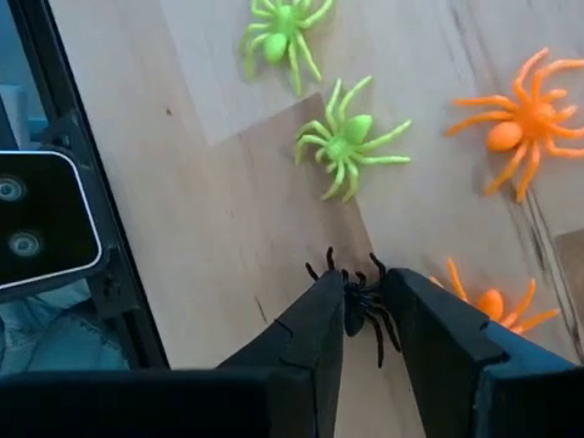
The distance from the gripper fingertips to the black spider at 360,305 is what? 0.7 cm.
